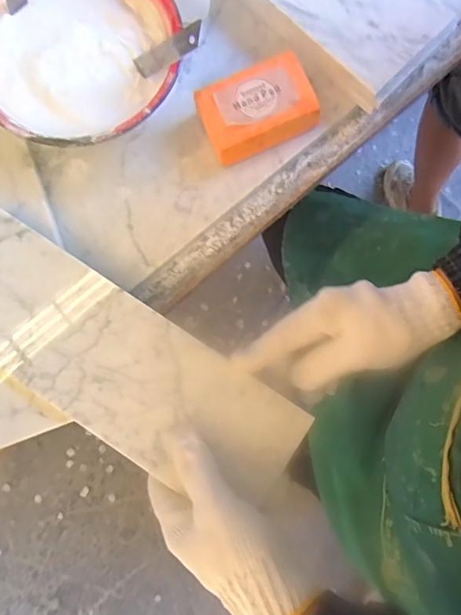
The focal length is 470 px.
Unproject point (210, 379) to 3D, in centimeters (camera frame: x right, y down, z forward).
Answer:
(-1.4, 5.6, 36.1)

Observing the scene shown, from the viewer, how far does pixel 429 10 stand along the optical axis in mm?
387

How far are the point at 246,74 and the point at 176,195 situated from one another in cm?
11.5

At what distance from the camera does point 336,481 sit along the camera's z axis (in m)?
0.48

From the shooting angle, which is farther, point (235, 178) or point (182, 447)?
point (235, 178)

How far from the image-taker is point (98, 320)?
14.76 inches

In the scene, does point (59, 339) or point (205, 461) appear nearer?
point (205, 461)

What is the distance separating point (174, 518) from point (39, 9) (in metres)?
0.41

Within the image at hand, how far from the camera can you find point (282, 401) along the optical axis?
14.02 inches

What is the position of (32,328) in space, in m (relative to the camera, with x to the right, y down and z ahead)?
(-0.151, 0.017, 0.378)

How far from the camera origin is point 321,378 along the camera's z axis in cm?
35.1

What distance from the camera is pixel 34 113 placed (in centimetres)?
38.2

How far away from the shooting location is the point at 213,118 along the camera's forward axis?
38.8 cm

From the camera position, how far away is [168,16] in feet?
1.27

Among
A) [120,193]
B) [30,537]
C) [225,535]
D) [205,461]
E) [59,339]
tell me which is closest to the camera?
[225,535]

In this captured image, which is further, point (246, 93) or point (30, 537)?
point (30, 537)

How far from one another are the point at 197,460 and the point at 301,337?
0.12 m

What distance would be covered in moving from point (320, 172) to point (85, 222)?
209mm

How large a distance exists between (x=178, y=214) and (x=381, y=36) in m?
0.23

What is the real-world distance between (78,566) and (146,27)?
3.746ft

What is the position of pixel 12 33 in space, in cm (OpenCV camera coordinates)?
(-16.8, -21.3, 38.9)

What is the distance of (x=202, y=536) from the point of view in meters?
0.31

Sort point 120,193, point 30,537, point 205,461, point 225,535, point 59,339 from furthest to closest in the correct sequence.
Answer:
point 30,537 → point 120,193 → point 59,339 → point 205,461 → point 225,535
